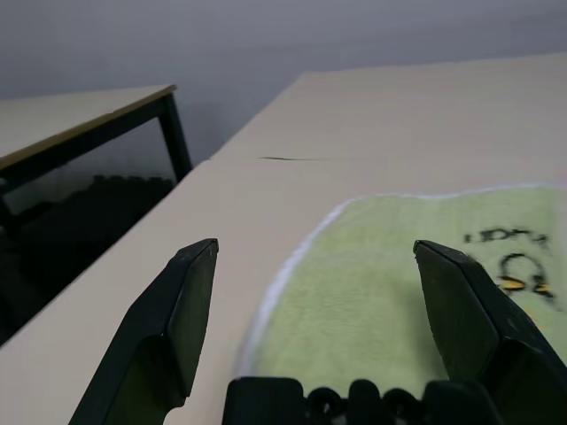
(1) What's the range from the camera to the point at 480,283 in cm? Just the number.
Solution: 8.8
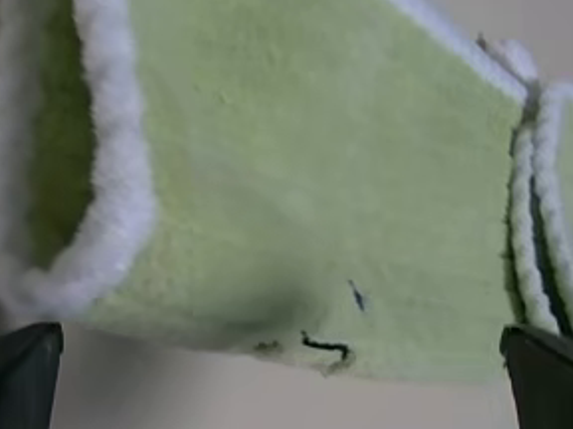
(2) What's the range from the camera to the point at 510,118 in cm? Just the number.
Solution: 28.7
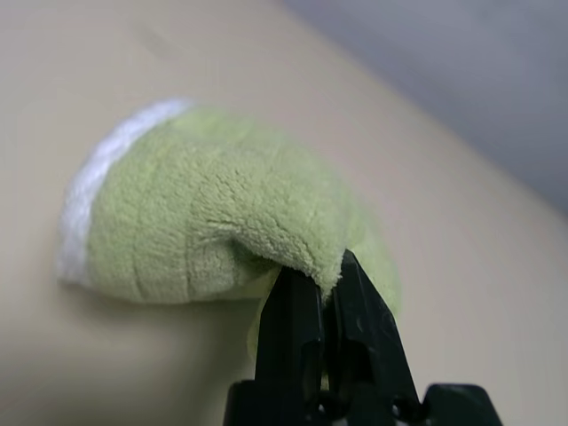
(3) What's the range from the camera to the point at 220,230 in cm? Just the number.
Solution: 9.3
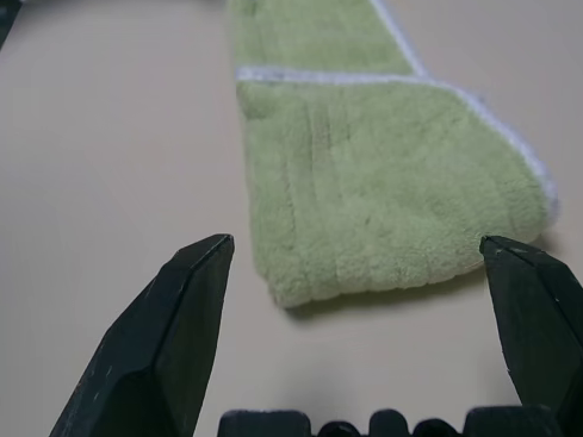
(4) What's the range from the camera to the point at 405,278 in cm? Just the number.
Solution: 18.5
